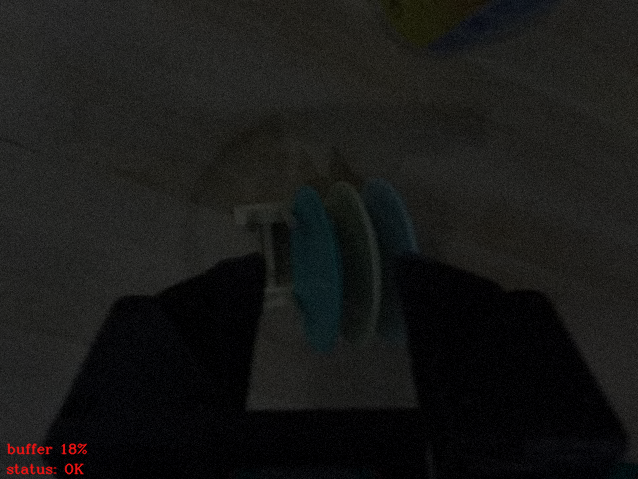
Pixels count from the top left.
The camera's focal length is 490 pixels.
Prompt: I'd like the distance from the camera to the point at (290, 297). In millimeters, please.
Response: 388

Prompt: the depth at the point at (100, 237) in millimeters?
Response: 376

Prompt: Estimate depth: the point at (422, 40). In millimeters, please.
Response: 339

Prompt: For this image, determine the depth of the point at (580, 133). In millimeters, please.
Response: 411

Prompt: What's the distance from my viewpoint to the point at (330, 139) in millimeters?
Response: 385

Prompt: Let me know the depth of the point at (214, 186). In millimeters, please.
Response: 380

